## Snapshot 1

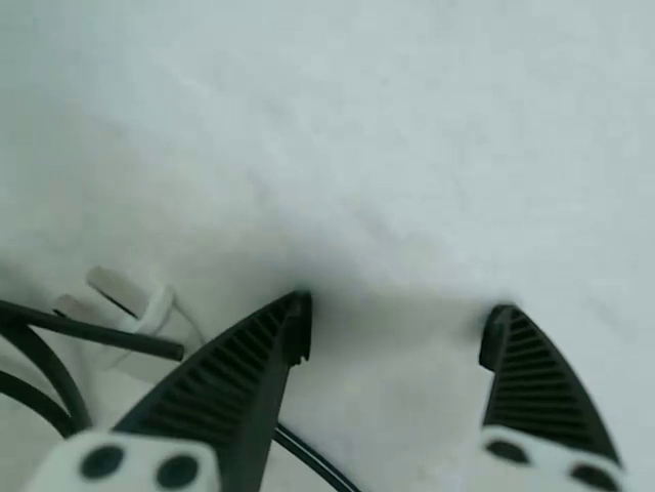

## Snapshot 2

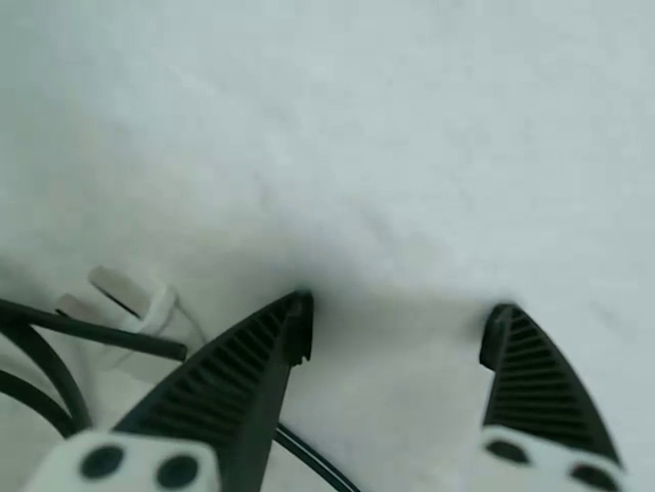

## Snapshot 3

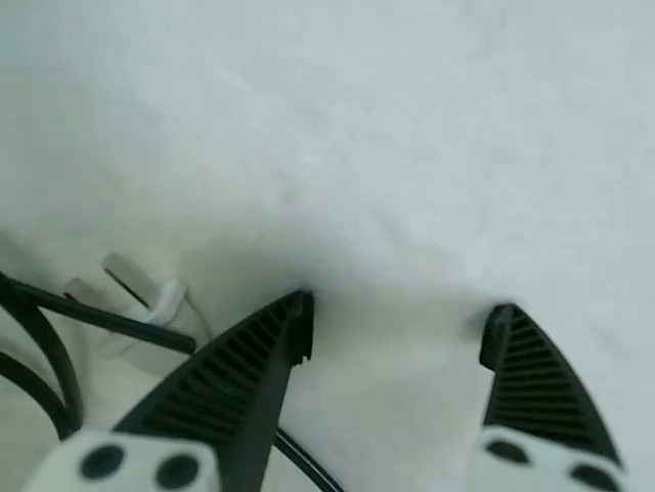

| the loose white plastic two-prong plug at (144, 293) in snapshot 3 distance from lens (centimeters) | 14 |
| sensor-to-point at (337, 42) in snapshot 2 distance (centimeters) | 12 |
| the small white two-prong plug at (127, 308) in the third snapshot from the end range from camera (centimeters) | 14 |
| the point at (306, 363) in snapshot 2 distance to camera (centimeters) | 16 |
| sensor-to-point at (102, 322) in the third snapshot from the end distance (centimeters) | 16 |
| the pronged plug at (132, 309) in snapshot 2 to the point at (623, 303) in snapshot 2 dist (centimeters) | 15 |
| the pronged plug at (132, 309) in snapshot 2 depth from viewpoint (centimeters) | 15 |
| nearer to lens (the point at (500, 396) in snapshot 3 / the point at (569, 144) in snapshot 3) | point at (500, 396) in snapshot 3 |
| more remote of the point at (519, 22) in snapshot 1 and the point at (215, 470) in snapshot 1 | point at (519, 22) in snapshot 1 |
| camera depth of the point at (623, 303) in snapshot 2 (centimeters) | 15 |
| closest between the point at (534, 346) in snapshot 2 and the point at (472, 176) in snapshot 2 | point at (534, 346) in snapshot 2 |
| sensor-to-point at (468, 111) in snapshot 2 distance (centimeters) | 13 |
